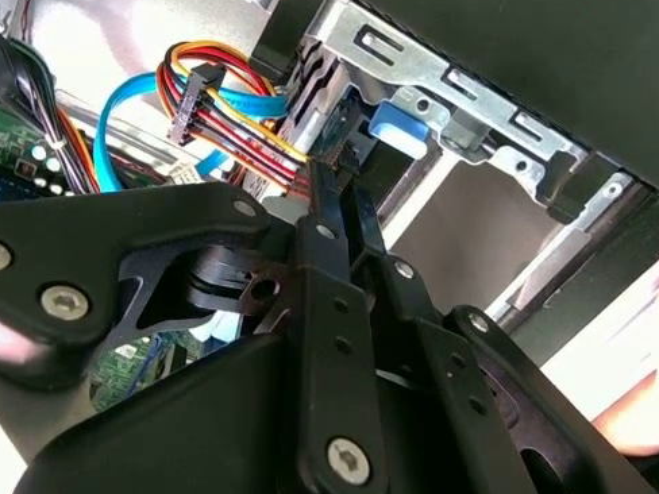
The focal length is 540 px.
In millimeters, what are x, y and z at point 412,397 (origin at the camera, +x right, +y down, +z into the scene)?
(14, 25, 92)

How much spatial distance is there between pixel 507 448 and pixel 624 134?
0.319 feet

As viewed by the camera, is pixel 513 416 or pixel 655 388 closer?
pixel 513 416

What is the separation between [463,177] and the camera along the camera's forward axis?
27.1 cm

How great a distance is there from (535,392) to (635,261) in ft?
0.260

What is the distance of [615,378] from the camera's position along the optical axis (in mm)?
447

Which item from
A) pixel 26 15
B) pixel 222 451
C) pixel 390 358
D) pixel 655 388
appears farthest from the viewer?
pixel 655 388

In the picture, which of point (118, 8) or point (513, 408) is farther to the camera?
point (118, 8)

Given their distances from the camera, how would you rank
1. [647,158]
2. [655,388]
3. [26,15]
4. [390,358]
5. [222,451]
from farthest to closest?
[655,388] > [26,15] > [647,158] > [390,358] > [222,451]

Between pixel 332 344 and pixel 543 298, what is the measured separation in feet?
0.353

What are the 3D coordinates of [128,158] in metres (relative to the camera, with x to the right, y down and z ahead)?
(-0.120, -0.053, 0.311)

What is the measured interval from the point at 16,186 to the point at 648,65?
1.001 ft

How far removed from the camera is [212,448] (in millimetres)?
66

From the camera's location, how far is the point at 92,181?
24.6cm

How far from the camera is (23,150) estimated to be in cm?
29.4

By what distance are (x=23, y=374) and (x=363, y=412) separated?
4.4 centimetres

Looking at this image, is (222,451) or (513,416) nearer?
(222,451)

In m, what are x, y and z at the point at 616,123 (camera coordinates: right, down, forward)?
(0.073, -0.031, 0.139)

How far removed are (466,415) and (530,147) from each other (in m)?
0.088

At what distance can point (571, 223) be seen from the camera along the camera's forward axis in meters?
0.163

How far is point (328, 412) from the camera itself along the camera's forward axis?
0.070 m

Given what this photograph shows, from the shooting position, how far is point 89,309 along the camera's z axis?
0.069 meters

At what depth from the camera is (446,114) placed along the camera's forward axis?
148 mm
